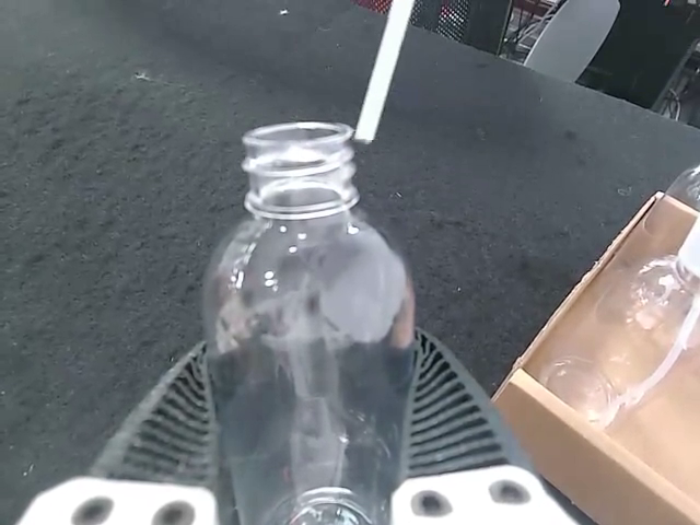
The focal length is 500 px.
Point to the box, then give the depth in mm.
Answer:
(613, 410), 238 mm

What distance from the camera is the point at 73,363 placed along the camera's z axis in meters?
0.25

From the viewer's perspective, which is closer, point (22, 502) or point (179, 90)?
point (22, 502)

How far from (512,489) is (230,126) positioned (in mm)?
319

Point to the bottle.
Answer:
(308, 317)

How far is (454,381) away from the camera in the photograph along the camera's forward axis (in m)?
0.12

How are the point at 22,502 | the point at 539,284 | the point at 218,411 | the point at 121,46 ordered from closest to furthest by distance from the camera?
the point at 218,411 → the point at 22,502 → the point at 539,284 → the point at 121,46

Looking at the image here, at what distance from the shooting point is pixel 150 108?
36.7 cm

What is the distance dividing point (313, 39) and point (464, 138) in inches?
6.26

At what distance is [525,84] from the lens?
0.42 m

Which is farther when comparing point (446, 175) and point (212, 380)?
point (446, 175)

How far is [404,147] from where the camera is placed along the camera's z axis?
0.37 m

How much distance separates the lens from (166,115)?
0.36 m

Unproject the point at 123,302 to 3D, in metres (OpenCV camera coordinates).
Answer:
(-0.120, 0.025, 0.270)

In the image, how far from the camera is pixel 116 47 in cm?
40.8

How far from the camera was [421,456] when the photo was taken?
0.11 metres

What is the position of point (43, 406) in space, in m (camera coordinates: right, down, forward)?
(-0.143, 0.071, 0.236)

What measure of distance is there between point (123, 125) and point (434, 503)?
1.126ft

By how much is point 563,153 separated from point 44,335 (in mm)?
358
